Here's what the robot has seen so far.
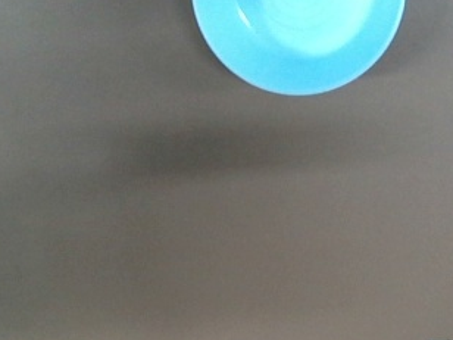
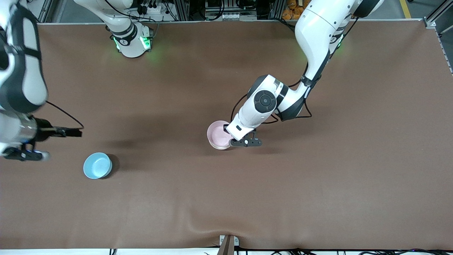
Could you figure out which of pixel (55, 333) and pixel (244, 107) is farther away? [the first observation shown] pixel (55, 333)
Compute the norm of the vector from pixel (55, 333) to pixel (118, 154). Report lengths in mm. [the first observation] 172
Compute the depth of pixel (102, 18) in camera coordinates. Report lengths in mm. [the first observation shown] 382
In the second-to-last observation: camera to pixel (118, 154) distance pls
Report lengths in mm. 418
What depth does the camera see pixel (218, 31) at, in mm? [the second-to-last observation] 350
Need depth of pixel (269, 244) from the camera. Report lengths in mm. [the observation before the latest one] 426
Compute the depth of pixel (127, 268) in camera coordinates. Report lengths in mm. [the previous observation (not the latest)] 453
